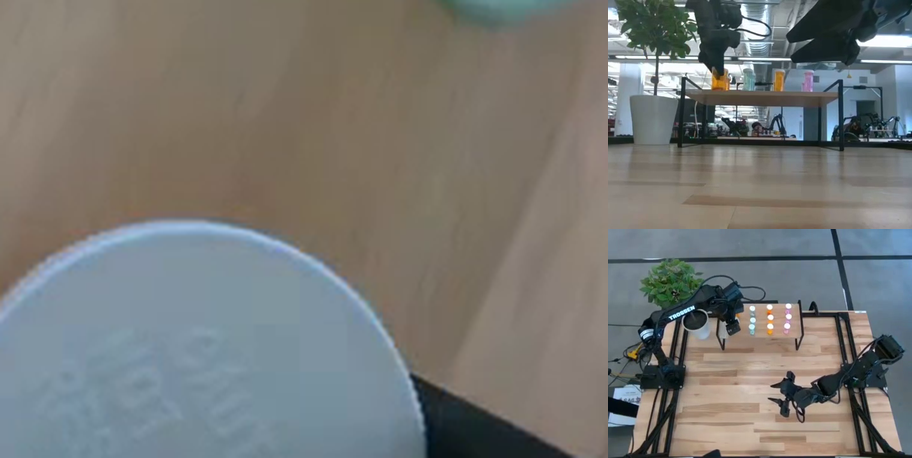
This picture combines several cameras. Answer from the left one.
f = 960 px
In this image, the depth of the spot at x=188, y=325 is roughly 9 centimetres.
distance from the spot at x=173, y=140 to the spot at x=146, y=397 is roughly 8 centimetres
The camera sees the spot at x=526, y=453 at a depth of 9 centimetres.
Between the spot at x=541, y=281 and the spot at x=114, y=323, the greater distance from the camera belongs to the spot at x=541, y=281.
